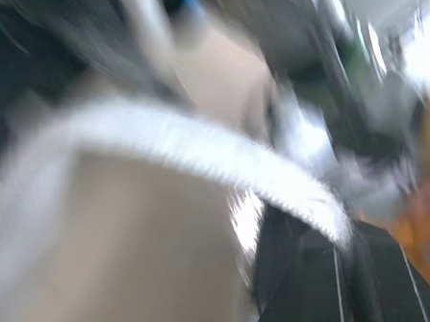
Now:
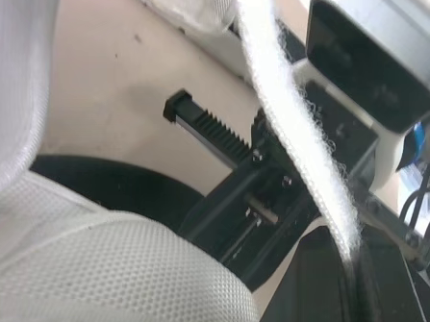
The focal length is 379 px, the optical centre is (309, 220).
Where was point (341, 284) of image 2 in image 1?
on the gripper
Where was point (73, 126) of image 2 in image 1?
out of view
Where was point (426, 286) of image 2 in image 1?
on the gripper
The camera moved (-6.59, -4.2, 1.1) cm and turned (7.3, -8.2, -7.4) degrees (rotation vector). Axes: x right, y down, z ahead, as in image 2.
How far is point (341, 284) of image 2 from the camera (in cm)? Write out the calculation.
Same point in image 1: it moves with the camera, so can't triangulate
Depth ≈ 6.7 cm
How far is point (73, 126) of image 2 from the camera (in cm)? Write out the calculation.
Same point in image 1: out of view, so can't triangulate
Depth ≈ 15.1 cm
